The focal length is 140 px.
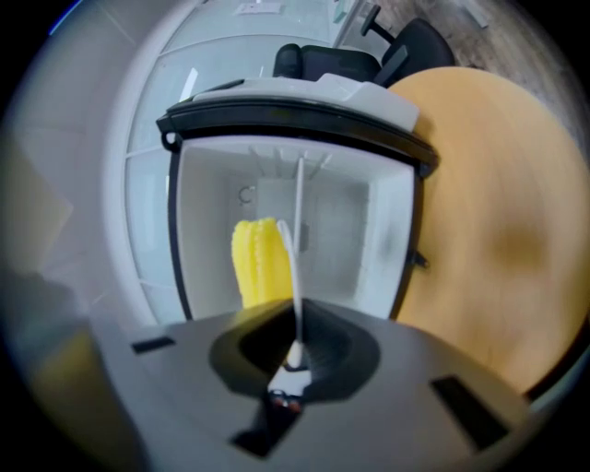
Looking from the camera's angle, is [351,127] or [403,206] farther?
[403,206]

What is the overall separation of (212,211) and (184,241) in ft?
0.338

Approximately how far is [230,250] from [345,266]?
366mm

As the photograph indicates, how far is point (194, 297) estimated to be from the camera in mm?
203

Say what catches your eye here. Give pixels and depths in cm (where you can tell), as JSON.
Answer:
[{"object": "corn", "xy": [256, 262], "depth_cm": 11.1}, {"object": "plate", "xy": [297, 284]}]

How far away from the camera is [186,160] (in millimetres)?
169

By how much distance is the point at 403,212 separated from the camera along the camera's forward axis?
0.239 meters

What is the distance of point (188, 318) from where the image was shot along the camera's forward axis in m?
0.200

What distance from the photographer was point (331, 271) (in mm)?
436

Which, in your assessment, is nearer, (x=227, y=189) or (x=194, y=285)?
(x=194, y=285)

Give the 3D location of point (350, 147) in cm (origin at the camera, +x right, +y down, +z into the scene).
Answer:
(8.4, -13.3, 18.7)

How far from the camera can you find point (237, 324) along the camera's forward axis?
6.1cm

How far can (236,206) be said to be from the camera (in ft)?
1.221

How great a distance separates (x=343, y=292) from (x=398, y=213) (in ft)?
0.948

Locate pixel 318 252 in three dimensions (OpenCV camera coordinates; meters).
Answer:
(0.067, 0.061, 0.425)

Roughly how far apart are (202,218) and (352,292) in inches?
17.58

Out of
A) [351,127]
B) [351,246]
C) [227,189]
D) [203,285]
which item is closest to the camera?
[351,127]

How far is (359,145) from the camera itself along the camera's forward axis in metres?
0.188
